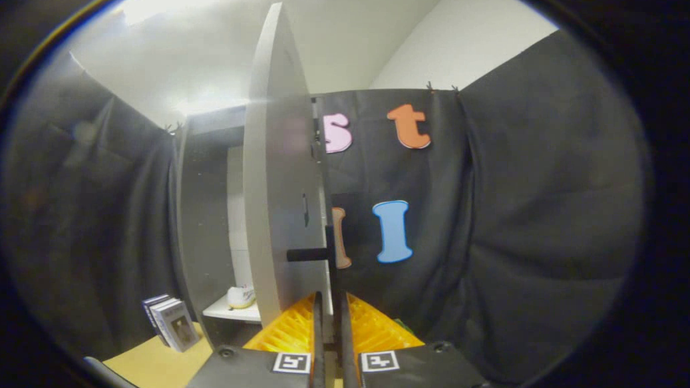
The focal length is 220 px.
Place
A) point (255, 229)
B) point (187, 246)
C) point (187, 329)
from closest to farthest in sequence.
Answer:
point (255, 229), point (187, 246), point (187, 329)

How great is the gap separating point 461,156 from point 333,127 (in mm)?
676

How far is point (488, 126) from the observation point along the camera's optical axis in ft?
2.904

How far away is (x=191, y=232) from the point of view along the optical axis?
1.500ft

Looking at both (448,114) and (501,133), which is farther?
(448,114)

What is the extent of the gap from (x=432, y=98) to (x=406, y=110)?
0.697 ft

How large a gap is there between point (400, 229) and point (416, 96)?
0.861 m

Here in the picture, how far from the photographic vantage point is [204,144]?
545 mm

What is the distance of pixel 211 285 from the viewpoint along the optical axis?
0.488m

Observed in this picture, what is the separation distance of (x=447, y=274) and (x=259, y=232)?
42.61 inches

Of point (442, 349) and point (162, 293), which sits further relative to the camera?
point (162, 293)

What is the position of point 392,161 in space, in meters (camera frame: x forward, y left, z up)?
(1.041, -0.231, 0.184)

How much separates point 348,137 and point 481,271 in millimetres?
1009

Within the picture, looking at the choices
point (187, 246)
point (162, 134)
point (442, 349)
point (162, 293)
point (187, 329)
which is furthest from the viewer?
point (162, 134)

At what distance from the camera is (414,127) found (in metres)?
1.059

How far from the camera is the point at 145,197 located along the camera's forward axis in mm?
810

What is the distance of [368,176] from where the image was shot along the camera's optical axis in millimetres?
1039

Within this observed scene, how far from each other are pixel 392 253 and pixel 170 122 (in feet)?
5.753

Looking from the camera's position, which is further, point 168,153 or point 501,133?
point 168,153

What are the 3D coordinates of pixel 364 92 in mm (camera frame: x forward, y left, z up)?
(1128, -118, 667)

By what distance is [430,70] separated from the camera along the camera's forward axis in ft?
4.361

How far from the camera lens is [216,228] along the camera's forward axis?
0.592 metres

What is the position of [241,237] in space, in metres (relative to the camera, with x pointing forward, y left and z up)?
(0.683, 0.357, -0.172)
